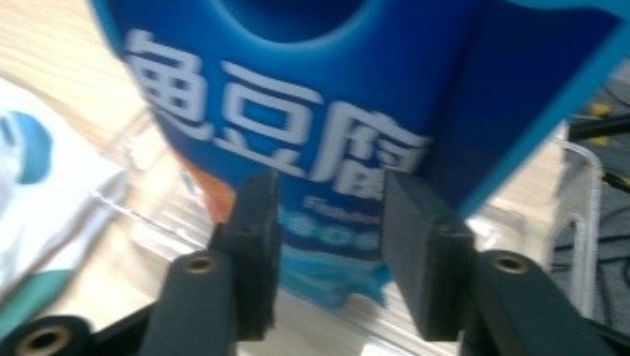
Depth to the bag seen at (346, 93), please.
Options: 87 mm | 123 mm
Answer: 123 mm
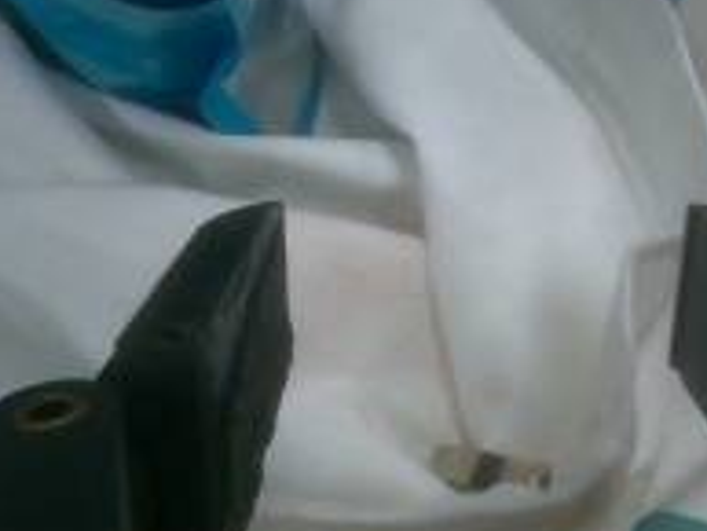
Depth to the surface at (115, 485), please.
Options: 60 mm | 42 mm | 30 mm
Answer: 60 mm
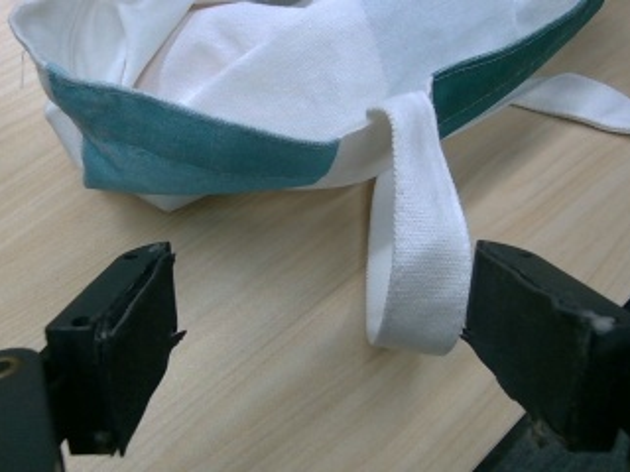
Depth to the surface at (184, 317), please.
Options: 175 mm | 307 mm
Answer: 175 mm
